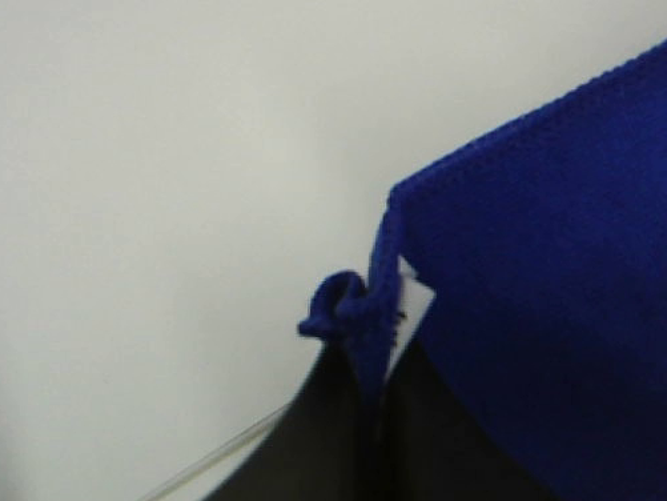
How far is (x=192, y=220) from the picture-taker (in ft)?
0.91

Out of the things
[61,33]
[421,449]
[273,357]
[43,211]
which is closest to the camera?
[421,449]

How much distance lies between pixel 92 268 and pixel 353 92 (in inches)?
5.21

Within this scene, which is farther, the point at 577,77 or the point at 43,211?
the point at 43,211

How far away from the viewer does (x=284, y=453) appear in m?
0.08

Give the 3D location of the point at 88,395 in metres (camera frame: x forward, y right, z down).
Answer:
(0.255, -0.091, 0.053)

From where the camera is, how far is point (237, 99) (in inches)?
11.84

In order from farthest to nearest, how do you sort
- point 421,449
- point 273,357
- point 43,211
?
point 43,211 → point 273,357 → point 421,449

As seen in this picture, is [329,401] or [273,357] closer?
[329,401]

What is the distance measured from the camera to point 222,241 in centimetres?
26.8

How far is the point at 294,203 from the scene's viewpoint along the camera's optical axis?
26.5 cm

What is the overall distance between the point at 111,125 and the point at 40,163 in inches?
1.49

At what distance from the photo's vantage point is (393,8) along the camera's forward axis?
29.6cm

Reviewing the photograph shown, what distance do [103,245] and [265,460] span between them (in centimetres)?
22.7

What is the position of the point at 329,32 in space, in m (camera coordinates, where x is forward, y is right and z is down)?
(0.302, -0.002, -0.102)

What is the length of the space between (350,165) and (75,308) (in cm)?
12.6

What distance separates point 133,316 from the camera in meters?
0.27

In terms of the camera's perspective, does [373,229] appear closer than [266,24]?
Yes

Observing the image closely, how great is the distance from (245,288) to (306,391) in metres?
0.16

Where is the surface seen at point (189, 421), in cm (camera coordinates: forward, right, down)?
(23.8, -5.0, 5.9)

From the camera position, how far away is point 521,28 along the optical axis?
10.55 inches

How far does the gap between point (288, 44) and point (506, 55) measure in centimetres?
10.3

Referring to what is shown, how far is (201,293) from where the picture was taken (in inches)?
10.22
